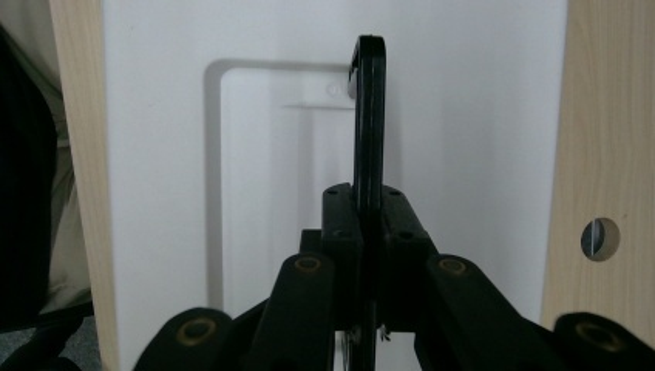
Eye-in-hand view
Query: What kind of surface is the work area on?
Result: It is a light wood-grain tabletop with a white panel on it.
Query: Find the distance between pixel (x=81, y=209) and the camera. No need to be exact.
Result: 29 cm
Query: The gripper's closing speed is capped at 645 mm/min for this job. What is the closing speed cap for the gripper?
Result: 645 mm/min
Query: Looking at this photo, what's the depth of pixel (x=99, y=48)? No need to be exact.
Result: 28 cm
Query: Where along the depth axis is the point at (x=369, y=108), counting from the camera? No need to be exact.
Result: 7 cm
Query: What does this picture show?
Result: A black gripper is closed around a slim black object above a white panel with a recessed outline, which lies on a light wooden surface.
